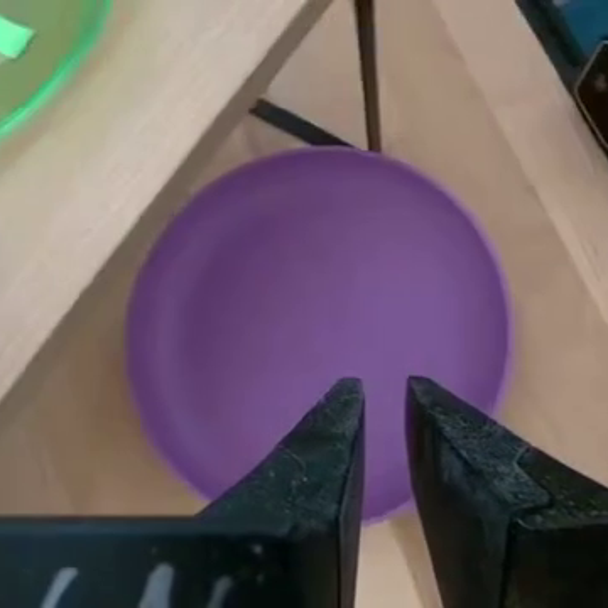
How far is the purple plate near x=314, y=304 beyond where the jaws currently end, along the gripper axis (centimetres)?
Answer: 18.0
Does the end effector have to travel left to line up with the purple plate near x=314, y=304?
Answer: yes
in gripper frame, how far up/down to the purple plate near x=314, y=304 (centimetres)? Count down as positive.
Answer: 4.2
